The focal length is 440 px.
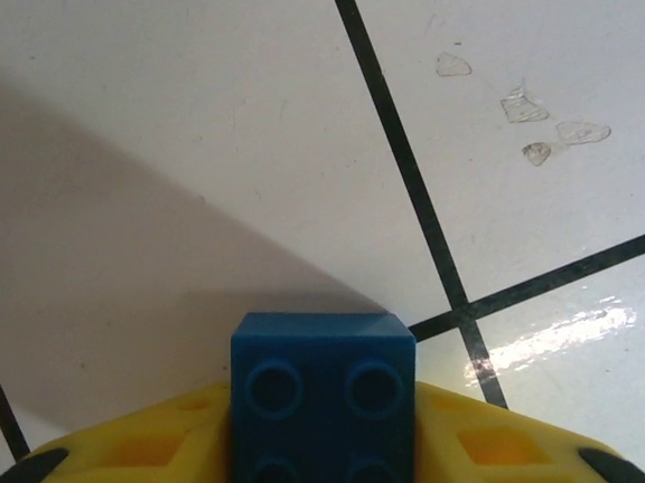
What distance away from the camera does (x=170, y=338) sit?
9.3 cm

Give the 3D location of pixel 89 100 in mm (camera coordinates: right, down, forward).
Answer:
(-48, -29, 90)

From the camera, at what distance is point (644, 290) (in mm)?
96

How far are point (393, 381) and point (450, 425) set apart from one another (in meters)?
0.011

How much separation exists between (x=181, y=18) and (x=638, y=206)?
0.340 ft

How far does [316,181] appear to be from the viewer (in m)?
0.092

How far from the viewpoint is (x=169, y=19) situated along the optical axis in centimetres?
9.0

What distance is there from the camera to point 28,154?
9.0 centimetres

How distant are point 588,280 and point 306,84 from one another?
7.3 cm

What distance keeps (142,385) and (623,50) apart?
4.86 inches

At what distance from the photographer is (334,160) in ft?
0.303

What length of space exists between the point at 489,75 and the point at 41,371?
11.4 centimetres

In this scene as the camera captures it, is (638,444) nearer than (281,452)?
No

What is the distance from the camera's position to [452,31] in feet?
0.302

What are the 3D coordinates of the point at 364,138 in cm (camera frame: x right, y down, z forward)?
(0.9, -2.2, 9.2)

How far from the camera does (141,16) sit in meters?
0.090

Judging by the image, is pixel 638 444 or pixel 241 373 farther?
pixel 638 444

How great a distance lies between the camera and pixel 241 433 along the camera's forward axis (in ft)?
0.246

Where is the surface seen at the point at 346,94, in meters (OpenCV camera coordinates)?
(0.005, -0.031, 0.092)

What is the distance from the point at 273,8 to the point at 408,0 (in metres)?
0.028
